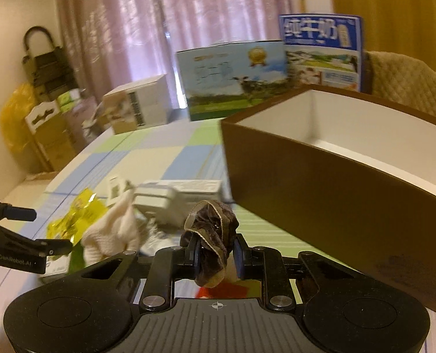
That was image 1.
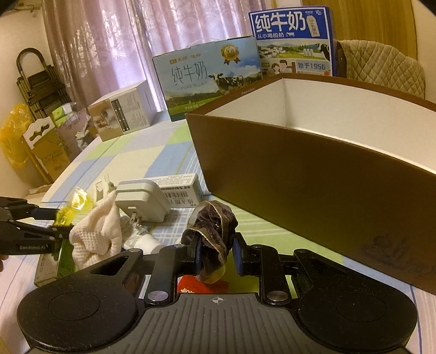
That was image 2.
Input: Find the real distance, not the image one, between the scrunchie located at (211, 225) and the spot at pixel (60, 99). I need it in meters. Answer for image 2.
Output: 2.139 meters
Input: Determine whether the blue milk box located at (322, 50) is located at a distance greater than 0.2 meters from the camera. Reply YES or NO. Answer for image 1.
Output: YES
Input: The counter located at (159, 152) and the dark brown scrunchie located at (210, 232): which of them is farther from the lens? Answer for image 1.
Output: The counter
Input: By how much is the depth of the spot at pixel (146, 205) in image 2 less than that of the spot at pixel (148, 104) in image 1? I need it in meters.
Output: 0.338 meters
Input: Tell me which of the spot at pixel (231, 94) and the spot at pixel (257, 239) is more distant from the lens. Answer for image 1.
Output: The spot at pixel (231, 94)
